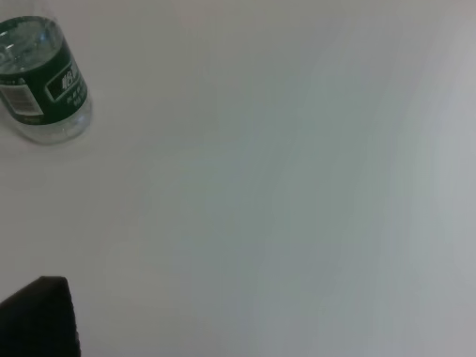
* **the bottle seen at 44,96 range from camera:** 390 millimeters.
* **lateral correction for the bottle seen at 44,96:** 177 millimeters left.
